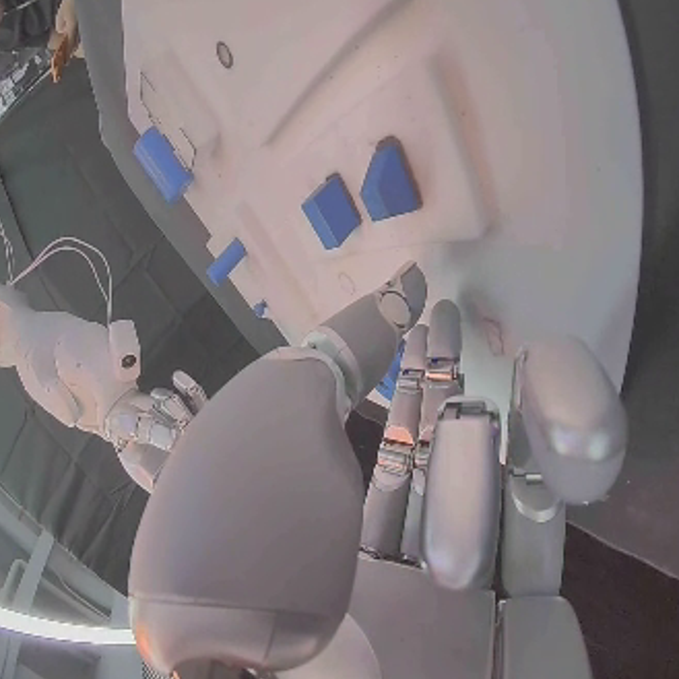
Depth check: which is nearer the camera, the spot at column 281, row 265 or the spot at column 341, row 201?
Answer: The spot at column 341, row 201 is the nearer one.
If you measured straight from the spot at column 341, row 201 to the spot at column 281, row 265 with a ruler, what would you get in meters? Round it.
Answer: It comes to 0.12m.
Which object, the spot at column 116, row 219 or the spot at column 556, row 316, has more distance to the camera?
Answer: The spot at column 116, row 219 is further.
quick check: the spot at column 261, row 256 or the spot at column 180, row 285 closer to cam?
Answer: Looks like the spot at column 261, row 256.
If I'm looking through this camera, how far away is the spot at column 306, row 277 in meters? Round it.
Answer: Roughly 0.22m from the viewpoint.
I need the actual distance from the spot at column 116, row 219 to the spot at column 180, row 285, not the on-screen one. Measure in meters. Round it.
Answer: Close to 0.37m.
